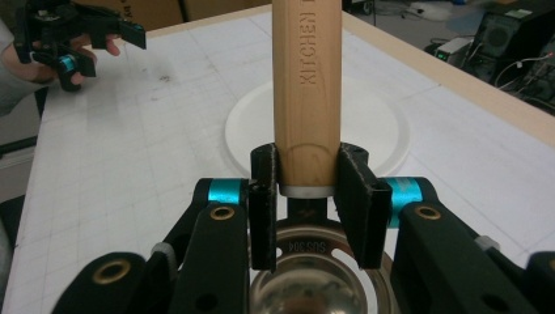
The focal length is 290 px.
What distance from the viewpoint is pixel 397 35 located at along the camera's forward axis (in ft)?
6.417

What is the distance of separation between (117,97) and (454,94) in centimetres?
46.5

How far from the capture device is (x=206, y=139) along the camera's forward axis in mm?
333

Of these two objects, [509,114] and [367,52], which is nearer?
[509,114]

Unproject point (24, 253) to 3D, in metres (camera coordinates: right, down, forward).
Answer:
(-0.218, 0.083, 0.243)

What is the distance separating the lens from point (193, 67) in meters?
0.460

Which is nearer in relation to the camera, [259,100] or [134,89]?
[259,100]

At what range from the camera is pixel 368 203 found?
0.241ft

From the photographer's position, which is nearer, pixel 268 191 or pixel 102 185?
pixel 268 191

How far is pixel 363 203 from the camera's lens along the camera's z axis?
77mm

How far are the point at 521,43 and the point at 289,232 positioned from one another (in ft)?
5.597

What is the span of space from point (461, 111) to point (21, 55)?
19.89 inches

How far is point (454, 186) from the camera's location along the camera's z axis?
265mm

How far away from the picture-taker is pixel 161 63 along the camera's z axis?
0.476m

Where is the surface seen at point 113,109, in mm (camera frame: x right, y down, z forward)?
(-225, -65, 389)

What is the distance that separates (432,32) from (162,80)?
2126 millimetres

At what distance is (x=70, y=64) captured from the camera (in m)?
0.315

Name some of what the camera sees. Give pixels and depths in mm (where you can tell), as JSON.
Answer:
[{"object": "metal bowl", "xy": [314, 278]}, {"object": "wooden-handled ladle", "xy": [305, 84], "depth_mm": 97}]
